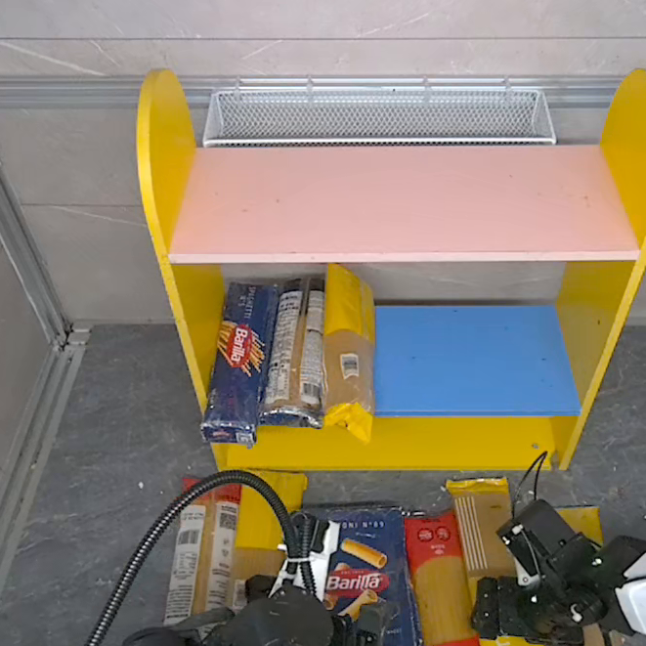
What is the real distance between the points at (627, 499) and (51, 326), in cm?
97.9
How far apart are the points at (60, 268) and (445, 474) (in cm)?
71.0
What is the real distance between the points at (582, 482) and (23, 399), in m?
0.907
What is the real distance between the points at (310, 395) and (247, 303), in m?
0.187
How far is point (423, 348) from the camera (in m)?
1.004
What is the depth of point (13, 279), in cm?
113.6
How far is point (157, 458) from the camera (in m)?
1.059
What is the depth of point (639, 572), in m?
0.618
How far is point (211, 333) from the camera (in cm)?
97.0
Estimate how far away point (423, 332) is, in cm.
100.9
